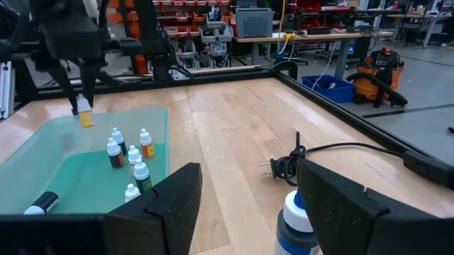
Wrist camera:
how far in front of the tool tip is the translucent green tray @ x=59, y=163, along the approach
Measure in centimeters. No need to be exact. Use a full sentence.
For the fingertips to be even with the translucent green tray @ x=59, y=163, the arm must advance 23 centimeters.
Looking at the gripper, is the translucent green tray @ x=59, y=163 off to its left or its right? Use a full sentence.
Aligning the TCP with the translucent green tray @ x=59, y=163 requires a shift to the left.
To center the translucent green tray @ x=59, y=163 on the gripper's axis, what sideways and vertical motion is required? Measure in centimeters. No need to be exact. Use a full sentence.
The sideways and vertical offset from the gripper's axis to the translucent green tray @ x=59, y=163 is 29 centimeters left and 13 centimeters down.
